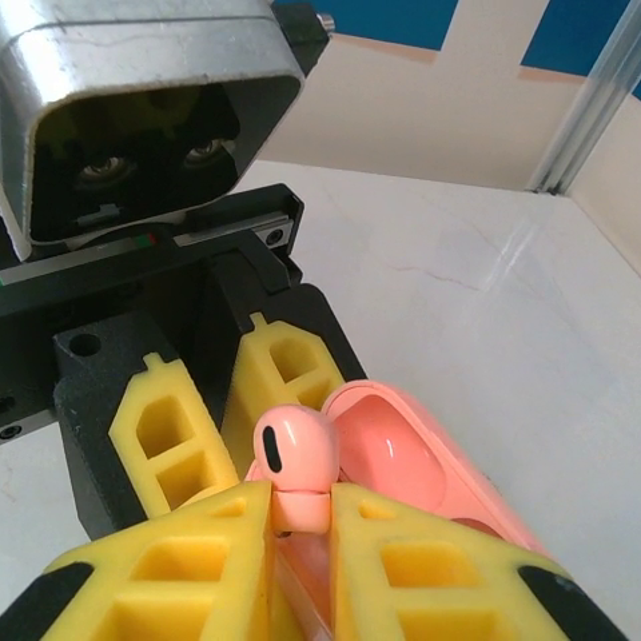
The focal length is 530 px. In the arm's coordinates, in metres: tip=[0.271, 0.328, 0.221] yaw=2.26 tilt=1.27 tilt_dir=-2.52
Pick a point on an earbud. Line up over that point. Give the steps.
Earbud: at (297, 454)
Spot straight below the gripper: (304, 508)
Gap right in the image: about -0.004 m
Gap up in the image: about 0.003 m
Image right, in the arm's axes = (cos(yaw), sin(yaw)) = (cos(2.26), sin(2.26)) = (-0.636, 0.772)
Image up, in the arm's axes = (-sin(yaw), cos(yaw)) = (-0.772, -0.636)
Move = gap right * image right + gap up * image up = -0.004 * (-0.636, 0.772) + 0.003 * (-0.772, -0.636) = (0.000, -0.005) m
Goal = tip + move = (0.271, 0.328) + (0.000, -0.005) = (0.271, 0.323) m
Distance to move = sqrt(0.000^2 + (-0.005)^2) = 0.005 m
Lined up before the move (within 0.02 m)? 0.005 < 0.02, so yes
